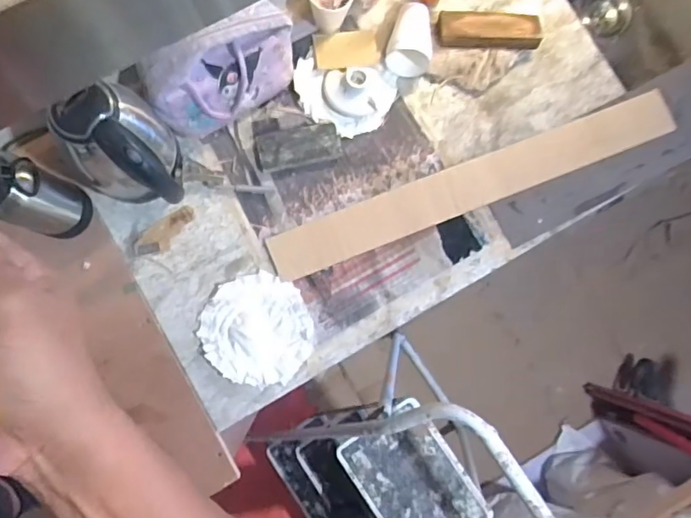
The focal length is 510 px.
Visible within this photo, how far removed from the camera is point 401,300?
0.884 metres

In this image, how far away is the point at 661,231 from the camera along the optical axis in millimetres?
1882

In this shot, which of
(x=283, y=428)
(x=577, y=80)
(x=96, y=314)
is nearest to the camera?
(x=96, y=314)

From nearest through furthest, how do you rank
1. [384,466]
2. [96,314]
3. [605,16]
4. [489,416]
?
[96,314], [384,466], [605,16], [489,416]

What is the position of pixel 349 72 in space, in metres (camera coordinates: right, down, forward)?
(0.006, -0.319, 0.878)

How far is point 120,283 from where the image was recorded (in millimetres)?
850

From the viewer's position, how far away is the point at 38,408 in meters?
0.219

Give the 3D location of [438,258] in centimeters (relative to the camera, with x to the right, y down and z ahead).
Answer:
(16.1, -0.1, 89.8)

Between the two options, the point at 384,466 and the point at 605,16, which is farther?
the point at 605,16

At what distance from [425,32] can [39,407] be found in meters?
0.855

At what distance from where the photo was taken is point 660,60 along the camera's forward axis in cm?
117.4

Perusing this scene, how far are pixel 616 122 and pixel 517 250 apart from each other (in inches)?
11.37

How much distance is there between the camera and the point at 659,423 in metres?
1.387

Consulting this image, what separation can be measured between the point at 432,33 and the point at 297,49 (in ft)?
0.780

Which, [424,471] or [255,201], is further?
[424,471]

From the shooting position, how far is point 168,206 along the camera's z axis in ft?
2.875

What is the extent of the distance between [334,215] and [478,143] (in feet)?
0.955

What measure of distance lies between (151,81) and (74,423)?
62.6cm

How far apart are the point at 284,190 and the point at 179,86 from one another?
0.776 feet

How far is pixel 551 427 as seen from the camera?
1.897 metres

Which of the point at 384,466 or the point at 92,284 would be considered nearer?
the point at 92,284

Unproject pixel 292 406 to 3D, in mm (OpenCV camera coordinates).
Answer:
(-178, 494, 1713)

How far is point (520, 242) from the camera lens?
0.908m
